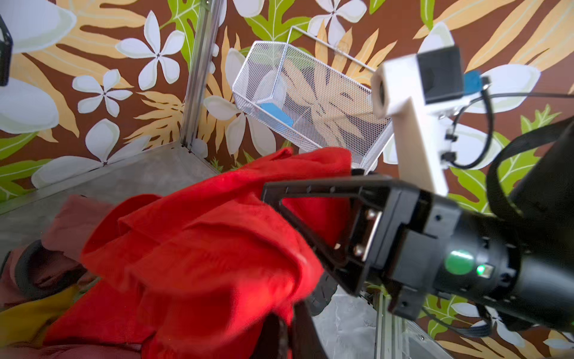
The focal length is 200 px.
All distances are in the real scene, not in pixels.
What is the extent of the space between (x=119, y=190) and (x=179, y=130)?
0.249m

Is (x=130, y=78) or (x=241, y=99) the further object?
(x=130, y=78)

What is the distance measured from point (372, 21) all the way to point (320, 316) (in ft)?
1.832

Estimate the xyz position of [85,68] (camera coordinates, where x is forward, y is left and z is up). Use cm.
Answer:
(33.9, 34.0, 17.3)

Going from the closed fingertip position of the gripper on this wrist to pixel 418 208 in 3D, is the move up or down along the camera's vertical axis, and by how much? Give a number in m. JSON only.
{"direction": "up", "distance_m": 0.036}

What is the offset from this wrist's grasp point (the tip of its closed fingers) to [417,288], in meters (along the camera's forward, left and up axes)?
(0.010, -0.069, -0.003)

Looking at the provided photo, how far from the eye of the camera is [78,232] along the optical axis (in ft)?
0.981

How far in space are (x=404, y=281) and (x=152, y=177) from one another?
55.1cm

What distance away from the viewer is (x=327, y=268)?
121 millimetres

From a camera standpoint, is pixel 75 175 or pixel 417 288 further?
pixel 75 175

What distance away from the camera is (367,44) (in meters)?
0.360

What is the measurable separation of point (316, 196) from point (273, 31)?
0.429 meters

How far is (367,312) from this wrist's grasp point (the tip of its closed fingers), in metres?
0.543

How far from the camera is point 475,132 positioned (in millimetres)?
333

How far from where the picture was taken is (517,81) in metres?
0.296

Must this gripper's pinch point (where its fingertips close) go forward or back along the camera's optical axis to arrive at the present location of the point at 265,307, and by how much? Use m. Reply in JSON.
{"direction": "back", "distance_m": 0.019}

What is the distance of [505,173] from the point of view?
34.1 centimetres

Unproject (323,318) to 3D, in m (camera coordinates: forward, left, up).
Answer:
(0.454, -0.086, -0.299)

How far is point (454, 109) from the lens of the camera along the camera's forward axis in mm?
126

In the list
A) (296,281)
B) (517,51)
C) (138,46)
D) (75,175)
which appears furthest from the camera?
(75,175)

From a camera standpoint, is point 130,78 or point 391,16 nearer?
point 391,16

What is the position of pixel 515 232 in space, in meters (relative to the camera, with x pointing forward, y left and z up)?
(0.125, -0.144, -0.032)

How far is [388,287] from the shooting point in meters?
0.114

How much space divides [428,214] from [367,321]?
52.7cm

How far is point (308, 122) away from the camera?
0.465 m

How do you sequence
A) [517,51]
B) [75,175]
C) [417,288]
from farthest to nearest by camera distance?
[75,175] → [517,51] → [417,288]

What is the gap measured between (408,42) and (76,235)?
0.587 meters
